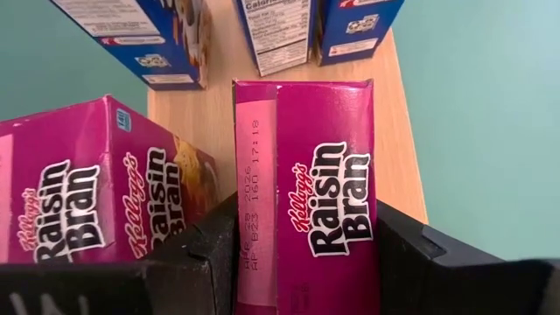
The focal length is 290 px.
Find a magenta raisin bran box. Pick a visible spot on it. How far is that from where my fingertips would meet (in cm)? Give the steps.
Where the fingertips would meet: at (308, 207), depth ≈ 10.9 cm
Magenta raisin bran box: at (310, 272), depth ≈ 7.8 cm
Forward = object depth - fingertip depth = 7.8 - 10.9 = -3.1 cm
Right of the fingertips ≈ -0.2 cm
Down from the fingertips ≈ 1.3 cm
Total distance = √(forward² + right² + down²) = √((-3.1)² + (-0.2)² + 1.3²) = 3.4 cm
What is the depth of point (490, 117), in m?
0.230
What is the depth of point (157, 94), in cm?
20.7
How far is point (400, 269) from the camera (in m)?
0.069
